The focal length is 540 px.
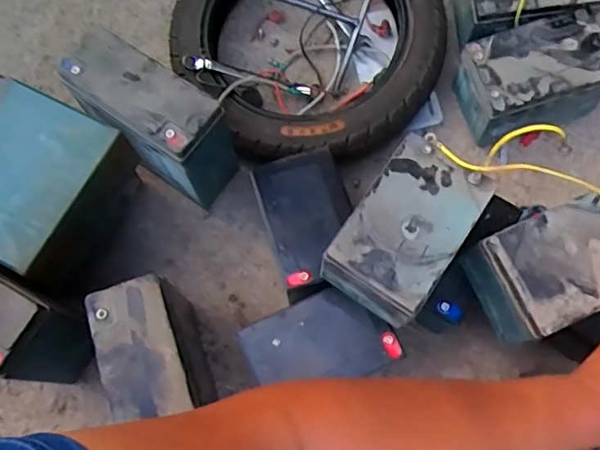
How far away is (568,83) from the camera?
0.61 m

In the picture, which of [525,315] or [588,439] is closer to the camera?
[588,439]

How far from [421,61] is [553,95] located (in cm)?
15.9

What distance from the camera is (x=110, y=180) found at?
554 millimetres

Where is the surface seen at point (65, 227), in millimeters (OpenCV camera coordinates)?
(-237, 3, 538)

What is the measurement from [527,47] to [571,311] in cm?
32.8

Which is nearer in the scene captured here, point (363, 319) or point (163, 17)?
point (363, 319)

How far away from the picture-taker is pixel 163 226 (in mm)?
693

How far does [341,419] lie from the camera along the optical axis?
11.37 inches

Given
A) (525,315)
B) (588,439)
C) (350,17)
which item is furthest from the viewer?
(350,17)

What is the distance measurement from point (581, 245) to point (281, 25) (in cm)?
51.8

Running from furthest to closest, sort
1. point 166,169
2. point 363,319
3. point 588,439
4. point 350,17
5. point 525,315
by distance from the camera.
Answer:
1. point 350,17
2. point 166,169
3. point 363,319
4. point 525,315
5. point 588,439

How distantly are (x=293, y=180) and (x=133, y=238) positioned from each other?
0.22 m

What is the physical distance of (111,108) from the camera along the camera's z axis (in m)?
0.58

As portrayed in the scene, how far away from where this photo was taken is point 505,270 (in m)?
0.48

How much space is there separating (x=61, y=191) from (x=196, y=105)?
26.9cm

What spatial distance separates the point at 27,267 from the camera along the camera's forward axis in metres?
0.52

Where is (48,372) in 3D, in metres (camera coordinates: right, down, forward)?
(-0.254, 0.150, 0.538)

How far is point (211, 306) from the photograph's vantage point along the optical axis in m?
0.65

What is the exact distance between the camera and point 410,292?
46.7 cm

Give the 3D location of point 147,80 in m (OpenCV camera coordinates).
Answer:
(-0.165, -0.157, 0.579)

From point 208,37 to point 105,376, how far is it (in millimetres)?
470

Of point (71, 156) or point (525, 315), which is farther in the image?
point (71, 156)
